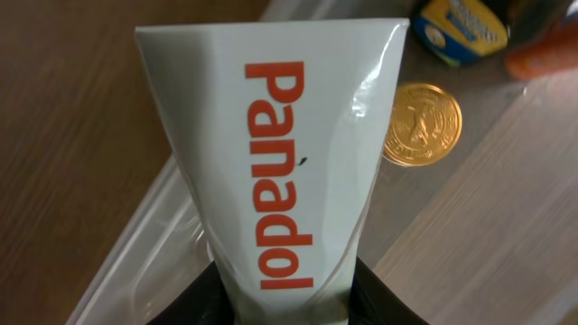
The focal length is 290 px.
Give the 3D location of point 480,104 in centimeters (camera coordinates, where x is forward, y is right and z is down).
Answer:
(18.2, 12.0, -3.7)

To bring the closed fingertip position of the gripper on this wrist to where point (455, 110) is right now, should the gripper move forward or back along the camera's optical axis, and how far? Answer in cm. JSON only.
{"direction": "forward", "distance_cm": 3.8}

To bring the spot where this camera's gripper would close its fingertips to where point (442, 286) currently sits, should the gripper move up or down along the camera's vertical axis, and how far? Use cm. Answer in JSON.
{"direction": "down", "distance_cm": 5.0}

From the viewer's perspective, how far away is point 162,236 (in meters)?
0.214

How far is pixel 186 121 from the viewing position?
5.6 cm

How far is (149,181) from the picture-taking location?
0.211m

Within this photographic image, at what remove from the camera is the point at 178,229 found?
0.212 meters

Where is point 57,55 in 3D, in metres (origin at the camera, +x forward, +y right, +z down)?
(0.209, -0.167, -0.077)

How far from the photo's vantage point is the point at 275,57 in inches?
2.04

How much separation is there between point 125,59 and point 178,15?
49mm

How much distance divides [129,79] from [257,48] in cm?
19.1

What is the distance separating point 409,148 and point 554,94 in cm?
11.8

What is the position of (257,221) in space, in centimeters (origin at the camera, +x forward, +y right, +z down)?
(6.1, -0.7, 1.2)

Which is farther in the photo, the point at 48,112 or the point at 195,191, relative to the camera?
the point at 48,112

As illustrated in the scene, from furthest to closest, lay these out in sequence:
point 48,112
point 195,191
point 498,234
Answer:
1. point 48,112
2. point 498,234
3. point 195,191

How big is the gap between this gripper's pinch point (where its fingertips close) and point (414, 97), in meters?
0.094

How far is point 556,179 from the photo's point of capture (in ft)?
0.597

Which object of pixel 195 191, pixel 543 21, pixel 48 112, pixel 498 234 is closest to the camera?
pixel 195 191

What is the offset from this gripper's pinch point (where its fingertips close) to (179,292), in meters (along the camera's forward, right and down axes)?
(0.122, -0.081, 0.063)

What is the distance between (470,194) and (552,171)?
0.050 meters

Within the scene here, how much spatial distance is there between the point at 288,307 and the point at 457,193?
0.537 feet

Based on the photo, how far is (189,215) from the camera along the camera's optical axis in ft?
0.689

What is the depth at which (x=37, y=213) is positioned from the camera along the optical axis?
8.81 inches

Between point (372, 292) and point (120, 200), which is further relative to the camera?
point (120, 200)

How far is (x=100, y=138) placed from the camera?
21.1 cm

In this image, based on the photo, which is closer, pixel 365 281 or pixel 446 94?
pixel 365 281

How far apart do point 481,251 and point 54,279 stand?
0.316 metres
